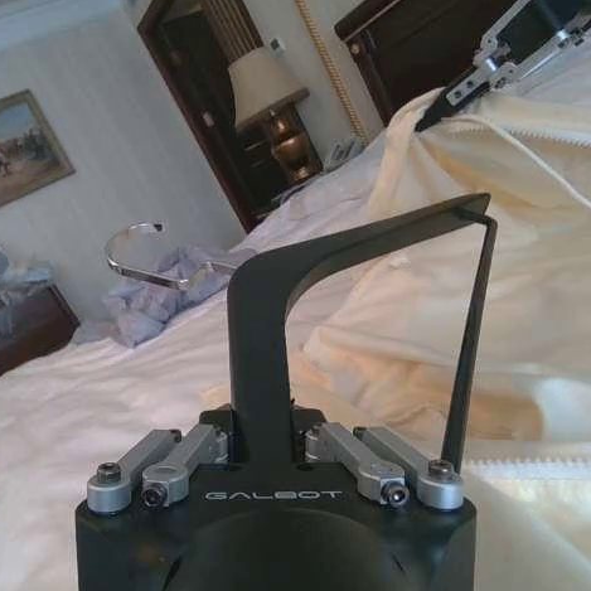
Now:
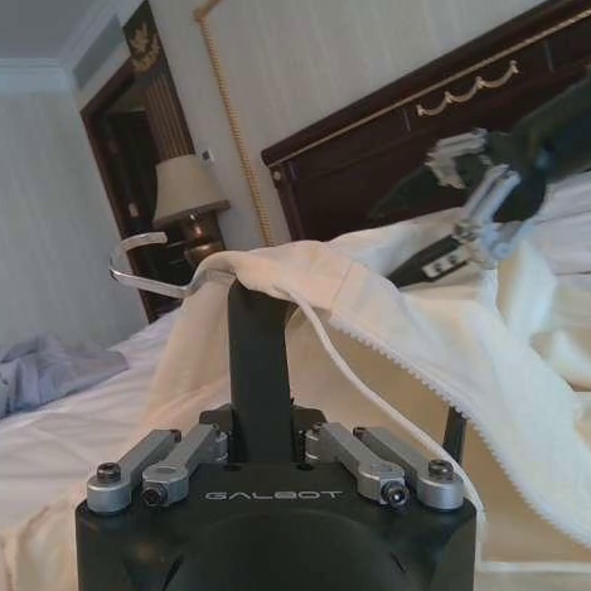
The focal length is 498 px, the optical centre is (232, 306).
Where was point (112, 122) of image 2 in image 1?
[170, 31]
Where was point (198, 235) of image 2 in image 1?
[281, 130]
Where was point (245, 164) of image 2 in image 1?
[318, 44]
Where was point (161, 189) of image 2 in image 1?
[237, 92]
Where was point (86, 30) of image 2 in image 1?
out of view
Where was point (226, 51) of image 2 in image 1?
out of view
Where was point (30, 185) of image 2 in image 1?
[108, 116]
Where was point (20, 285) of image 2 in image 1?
[121, 214]
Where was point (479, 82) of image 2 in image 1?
out of view
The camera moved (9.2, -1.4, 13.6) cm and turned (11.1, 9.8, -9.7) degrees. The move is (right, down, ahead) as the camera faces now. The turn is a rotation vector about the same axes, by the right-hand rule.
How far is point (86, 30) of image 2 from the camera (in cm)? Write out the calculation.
Match in image 1: out of view, so can't triangulate
Depth: about 323.9 cm
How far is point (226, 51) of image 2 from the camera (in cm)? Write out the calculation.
Match in image 1: out of view, so can't triangulate
Depth: about 245.1 cm
